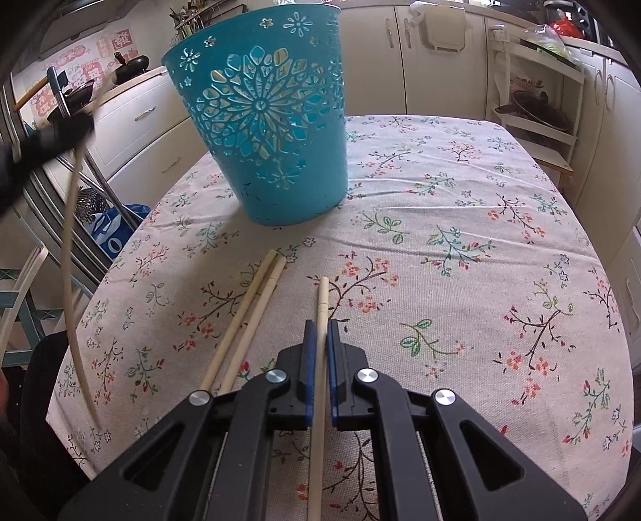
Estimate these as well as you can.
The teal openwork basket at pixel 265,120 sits 124 millimetres from the camera.
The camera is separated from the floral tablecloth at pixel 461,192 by 182 millimetres.
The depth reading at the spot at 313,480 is 79 millimetres.
